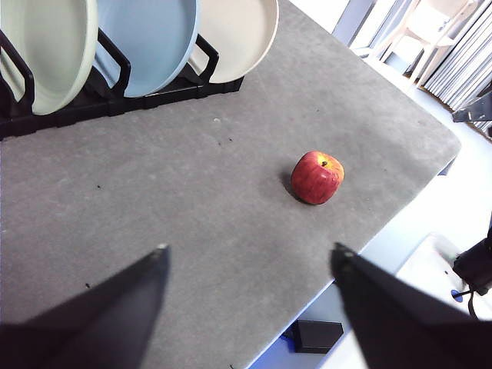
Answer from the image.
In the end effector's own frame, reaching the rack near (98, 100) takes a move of 20.8 cm to the left, 1.3 cm up and 37.0 cm forward.
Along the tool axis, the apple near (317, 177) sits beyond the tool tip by 33.1 cm.
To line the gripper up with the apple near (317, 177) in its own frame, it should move 8.9 cm to the right and 8.4 cm down.
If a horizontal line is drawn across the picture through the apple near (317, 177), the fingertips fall below it.
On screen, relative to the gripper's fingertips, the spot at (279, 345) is lower.
